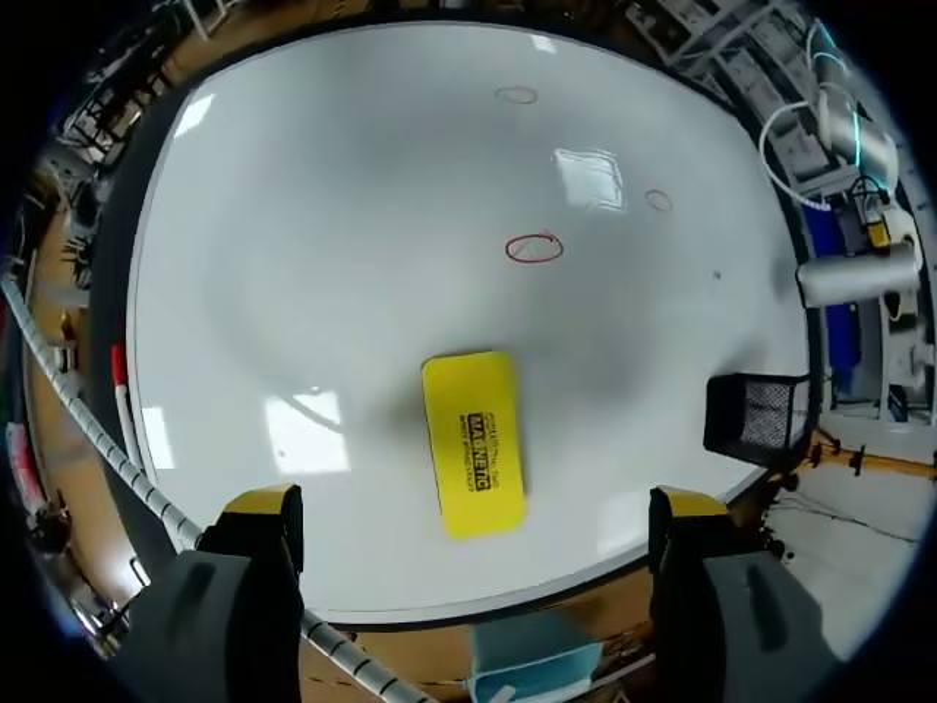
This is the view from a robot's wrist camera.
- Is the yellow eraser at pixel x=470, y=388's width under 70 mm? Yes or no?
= yes
